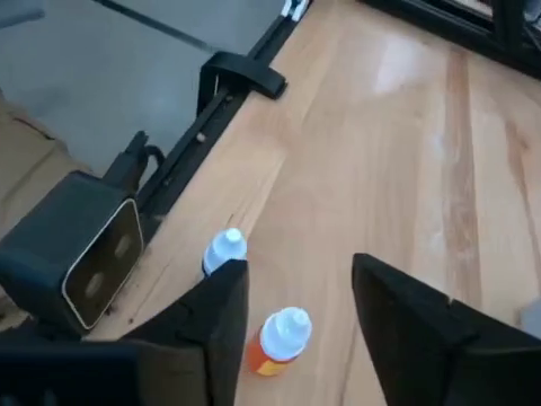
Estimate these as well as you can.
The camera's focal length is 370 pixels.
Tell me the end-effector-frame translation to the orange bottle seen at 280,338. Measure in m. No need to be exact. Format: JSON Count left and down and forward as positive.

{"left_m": 0.01, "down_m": 0.04, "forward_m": 0.01}

